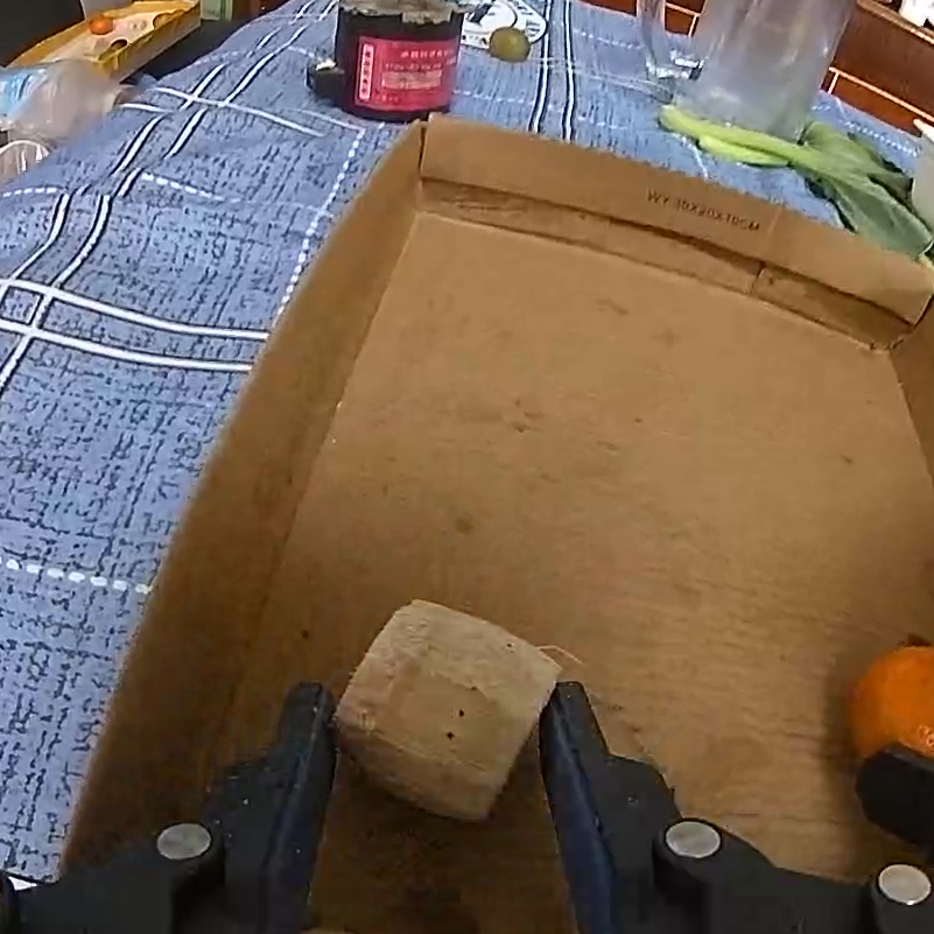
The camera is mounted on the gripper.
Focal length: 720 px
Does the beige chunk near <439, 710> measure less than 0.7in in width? No
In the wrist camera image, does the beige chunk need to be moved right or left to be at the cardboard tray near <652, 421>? Right
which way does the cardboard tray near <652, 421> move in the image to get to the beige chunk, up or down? Down
